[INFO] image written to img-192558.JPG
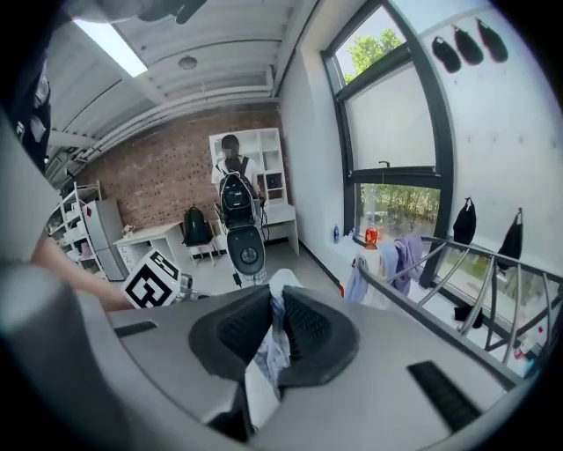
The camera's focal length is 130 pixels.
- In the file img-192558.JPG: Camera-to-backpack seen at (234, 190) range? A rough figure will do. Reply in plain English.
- The backpack seen at (234, 190) sits about 1.1 metres away.
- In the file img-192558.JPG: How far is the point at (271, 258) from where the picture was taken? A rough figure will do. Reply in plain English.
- It's 2.0 metres away.
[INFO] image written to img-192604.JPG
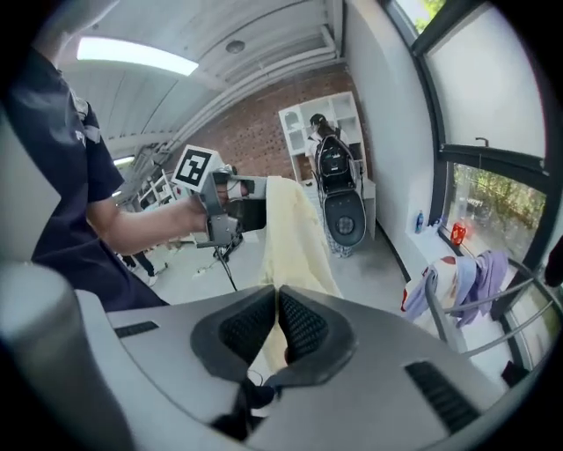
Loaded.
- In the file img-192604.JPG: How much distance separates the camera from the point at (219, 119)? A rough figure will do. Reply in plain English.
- About 2.1 metres.
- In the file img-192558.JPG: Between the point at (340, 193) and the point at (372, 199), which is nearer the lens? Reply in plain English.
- the point at (372, 199)
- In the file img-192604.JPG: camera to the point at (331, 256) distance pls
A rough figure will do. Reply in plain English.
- Roughly 1.6 metres from the viewpoint.
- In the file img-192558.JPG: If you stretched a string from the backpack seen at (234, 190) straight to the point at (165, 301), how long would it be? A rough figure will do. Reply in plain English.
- 1.0 metres or so.
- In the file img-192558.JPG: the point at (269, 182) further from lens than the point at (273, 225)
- No.
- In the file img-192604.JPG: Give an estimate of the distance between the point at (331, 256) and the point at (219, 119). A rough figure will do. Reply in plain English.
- Around 3.1 metres.
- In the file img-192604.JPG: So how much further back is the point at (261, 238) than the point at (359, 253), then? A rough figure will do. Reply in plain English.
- Roughly 1.0 metres farther from the camera.
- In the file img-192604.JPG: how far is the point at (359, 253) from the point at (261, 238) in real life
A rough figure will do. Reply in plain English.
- Best guess: 1.7 metres.
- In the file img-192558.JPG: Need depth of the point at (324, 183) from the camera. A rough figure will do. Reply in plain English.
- 1.3 metres, roughly.
